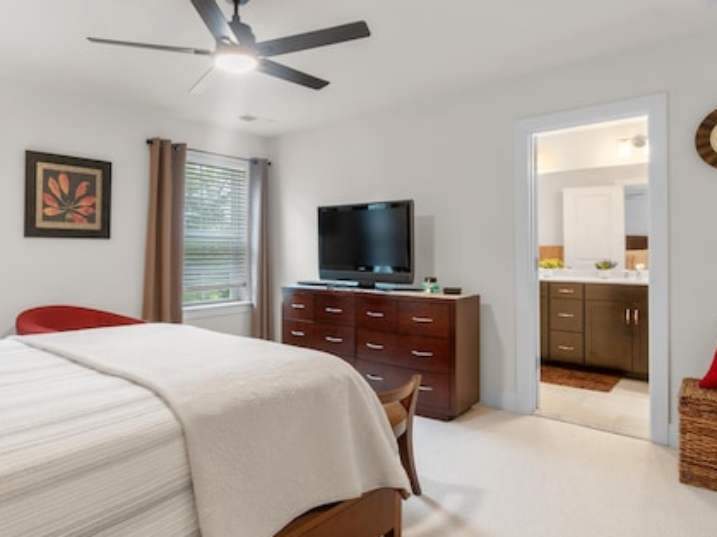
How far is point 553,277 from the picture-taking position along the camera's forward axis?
5.47 meters

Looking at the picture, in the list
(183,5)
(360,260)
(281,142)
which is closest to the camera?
(183,5)

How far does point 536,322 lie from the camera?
3974 millimetres

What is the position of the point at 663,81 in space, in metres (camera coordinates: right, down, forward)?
(1.92, -1.20, 3.37)

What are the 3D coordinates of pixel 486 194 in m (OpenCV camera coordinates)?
(1.00, -0.60, 4.10)

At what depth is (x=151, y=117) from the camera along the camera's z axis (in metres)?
4.38

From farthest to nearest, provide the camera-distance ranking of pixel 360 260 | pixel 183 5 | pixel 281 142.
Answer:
pixel 281 142
pixel 360 260
pixel 183 5

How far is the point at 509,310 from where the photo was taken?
4.02 metres

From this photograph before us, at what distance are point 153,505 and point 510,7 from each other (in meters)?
2.84

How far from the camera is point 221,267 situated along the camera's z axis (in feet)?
16.9

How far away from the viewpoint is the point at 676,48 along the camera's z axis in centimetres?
332

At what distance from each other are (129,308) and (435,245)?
2.75m

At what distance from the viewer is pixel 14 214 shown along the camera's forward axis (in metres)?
3.52

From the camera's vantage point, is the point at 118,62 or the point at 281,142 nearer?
the point at 118,62

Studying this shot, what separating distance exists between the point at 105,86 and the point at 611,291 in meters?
4.85

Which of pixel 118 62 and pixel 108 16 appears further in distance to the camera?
pixel 118 62

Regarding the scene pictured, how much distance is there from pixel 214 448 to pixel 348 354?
2.97 m

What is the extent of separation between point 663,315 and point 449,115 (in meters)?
2.16

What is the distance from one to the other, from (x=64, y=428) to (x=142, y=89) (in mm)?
3359

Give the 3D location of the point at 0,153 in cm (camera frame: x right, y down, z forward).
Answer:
(-265, -85, 344)

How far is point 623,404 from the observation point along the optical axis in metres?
4.24

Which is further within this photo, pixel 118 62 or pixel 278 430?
pixel 118 62

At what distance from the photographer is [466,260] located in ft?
13.9
